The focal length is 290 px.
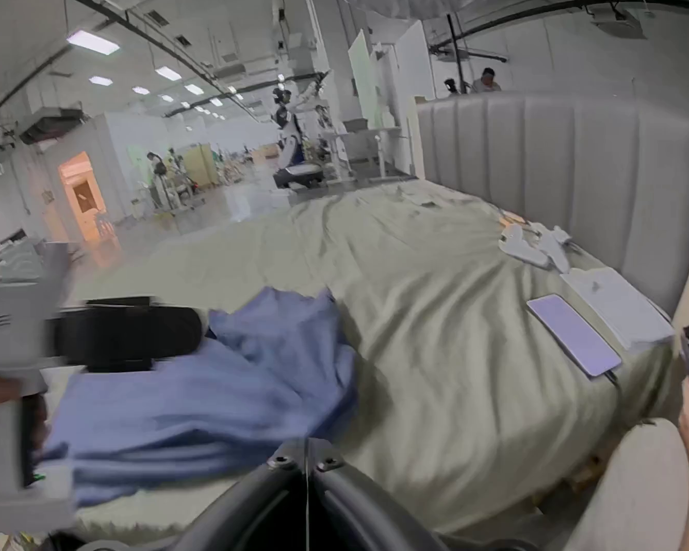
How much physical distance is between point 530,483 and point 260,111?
7.983 metres

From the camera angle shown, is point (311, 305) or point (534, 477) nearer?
point (534, 477)

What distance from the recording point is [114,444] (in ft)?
0.788

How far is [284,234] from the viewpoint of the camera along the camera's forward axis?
866 mm

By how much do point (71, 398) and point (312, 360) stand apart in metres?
0.455

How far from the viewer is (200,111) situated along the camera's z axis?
6.059 meters

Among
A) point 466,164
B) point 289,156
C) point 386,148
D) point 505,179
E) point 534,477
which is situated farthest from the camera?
point 386,148

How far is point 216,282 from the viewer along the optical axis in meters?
0.644

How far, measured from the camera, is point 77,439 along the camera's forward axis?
249 millimetres

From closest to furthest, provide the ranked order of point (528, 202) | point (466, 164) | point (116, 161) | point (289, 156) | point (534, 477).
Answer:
1. point (534, 477)
2. point (528, 202)
3. point (466, 164)
4. point (289, 156)
5. point (116, 161)

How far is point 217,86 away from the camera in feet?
19.790

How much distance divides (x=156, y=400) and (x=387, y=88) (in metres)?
4.412

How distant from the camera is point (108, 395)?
0.335 metres

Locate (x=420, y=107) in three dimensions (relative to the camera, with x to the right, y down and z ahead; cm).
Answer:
(33.3, -71.4, 110.8)

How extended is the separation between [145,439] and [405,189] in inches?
45.19

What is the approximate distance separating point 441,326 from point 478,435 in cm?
17.8

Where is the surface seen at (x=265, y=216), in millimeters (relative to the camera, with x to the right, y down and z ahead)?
(-307, -242, 1127)

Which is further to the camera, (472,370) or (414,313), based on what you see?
(414,313)

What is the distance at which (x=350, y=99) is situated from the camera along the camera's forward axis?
533.0 centimetres

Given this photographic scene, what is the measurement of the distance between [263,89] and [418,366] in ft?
26.320

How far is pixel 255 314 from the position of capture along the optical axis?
1.564 ft

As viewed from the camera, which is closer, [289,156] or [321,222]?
[321,222]

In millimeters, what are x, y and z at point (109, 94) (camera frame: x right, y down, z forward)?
(-5588, -4897, 4846)
